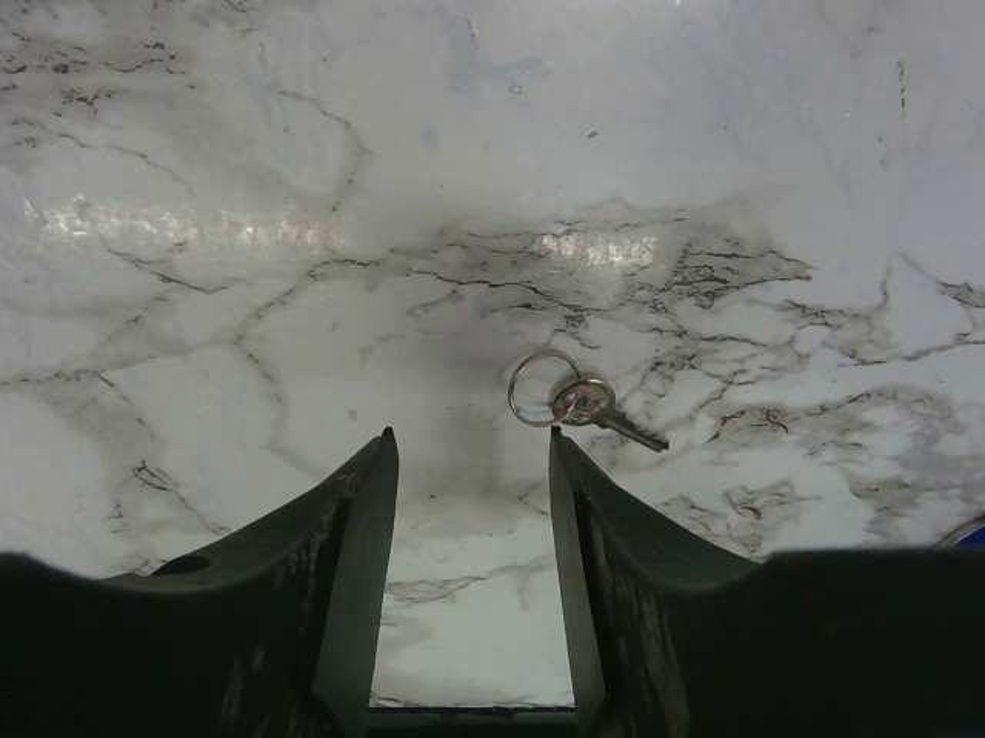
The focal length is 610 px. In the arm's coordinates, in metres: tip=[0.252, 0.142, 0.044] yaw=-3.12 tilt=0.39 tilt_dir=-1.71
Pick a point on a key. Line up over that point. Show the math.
Key: at (582, 403)
Spot straight below the gripper: (468, 387)
Error right in the image ~ 0.034 m
Error up in the image ~ -0.008 m
Image right, in the arm's axes = (cos(yaw), sin(yaw)) = (cos(-3.12), sin(-3.12)) = (-1.000, -0.022)
Image up, in the arm's axes = (-sin(yaw), cos(yaw)) = (0.022, -1.000)
Move = error right * image right + error up * image up = 0.034 * (-1.000, -0.022) + (-0.008) * (0.022, -1.000) = (-0.034, 0.007) m
Goal = tip + move = (0.252, 0.142) + (-0.034, 0.007) = (0.218, 0.149) m
Distance to move = sqrt((-0.034)**2 + 0.007**2) = 0.035 m
Lined up before the move (within 0.02 m)? 0.035 >= 0.02, so no
